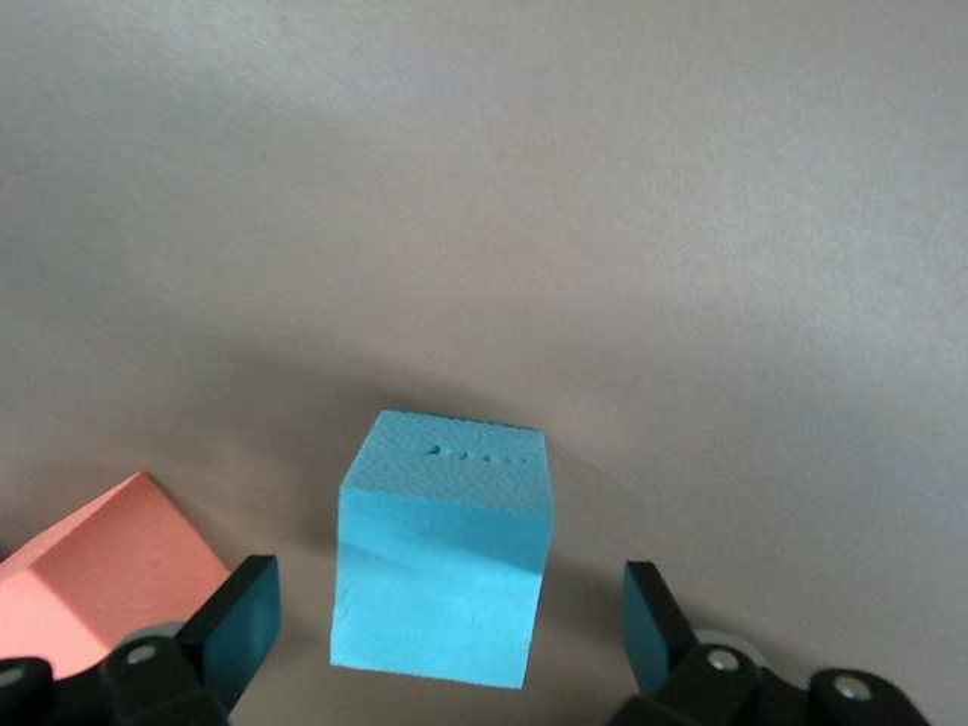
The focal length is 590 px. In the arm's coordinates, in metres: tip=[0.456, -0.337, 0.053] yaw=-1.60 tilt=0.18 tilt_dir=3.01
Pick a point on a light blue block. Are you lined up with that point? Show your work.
Light blue block: at (442, 548)
Spot straight below the gripper: (452, 588)
Offset right in the image ≈ -0.001 m
Offset up in the image ≈ 0.013 m
Image right, in the arm's axes = (cos(yaw), sin(yaw)) = (cos(-1.60), sin(-1.60)) = (-0.029, -1.000)
Image up, in the arm's axes = (-sin(yaw), cos(yaw)) = (1.000, -0.029)
Move = offset right * image right + offset up * image up = -0.001 * (-0.029, -1.000) + 0.013 * (1.000, -0.029) = (0.013, 0.001) m
Goal = tip + move = (0.456, -0.337) + (0.013, 0.001) = (0.469, -0.336) m
Distance to move = sqrt(0.013^2 + 0.001^2) = 0.013 m
Lined up (within 0.02 m)? 0.013 < 0.02, so yes
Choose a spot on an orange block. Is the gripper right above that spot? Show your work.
Orange block: at (93, 573)
Spot straight below the gripper: (452, 588)
Offset right in the image ≈ -0.114 m
Offset up in the image ≈ -0.005 m (measured parallel to the ground, though from here the point appears above the landing spot)
Image right, in the arm's axes = (cos(yaw), sin(yaw)) = (cos(-1.60), sin(-1.60)) = (-0.029, -1.000)
Image up, in the arm's axes = (-sin(yaw), cos(yaw)) = (1.000, -0.029)
Move = offset right * image right + offset up * image up = -0.114 * (-0.029, -1.000) + (-0.005) * (1.000, -0.029) = (-0.002, 0.114) m
Goal = tip + move = (0.456, -0.337) + (-0.002, 0.114) = (0.454, -0.223) m
Distance to move = sqrt((-0.002)^2 + 0.114^2) = 0.114 m
Lined up (within 0.02 m)? 0.114 >= 0.02, so no
